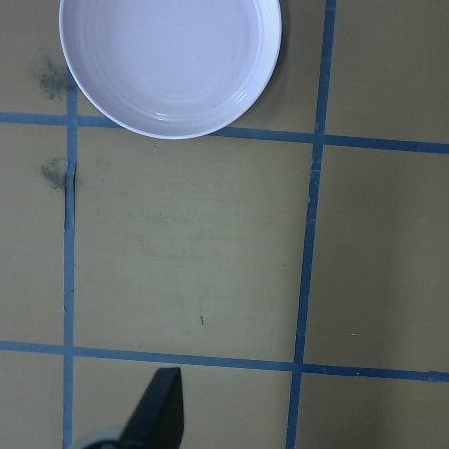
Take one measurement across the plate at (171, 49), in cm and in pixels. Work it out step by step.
Real span ≈ 19.1 cm
Edge pixels: (64, 54), (277, 54)
Apparent span = 277 − 64 = 213 px
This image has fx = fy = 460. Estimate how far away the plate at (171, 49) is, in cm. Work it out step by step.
Depth = focal length × real span ÷ apparent span = 460 × 19.1 ÷ 213 = 41.2 cm
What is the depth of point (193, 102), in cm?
44.1
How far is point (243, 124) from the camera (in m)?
0.449
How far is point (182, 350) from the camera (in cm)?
48.2
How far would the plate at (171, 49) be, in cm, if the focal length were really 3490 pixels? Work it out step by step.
Depth = focal length × real span ÷ apparent span = 3490 × 19.1 ÷ 213 = 313.0 cm
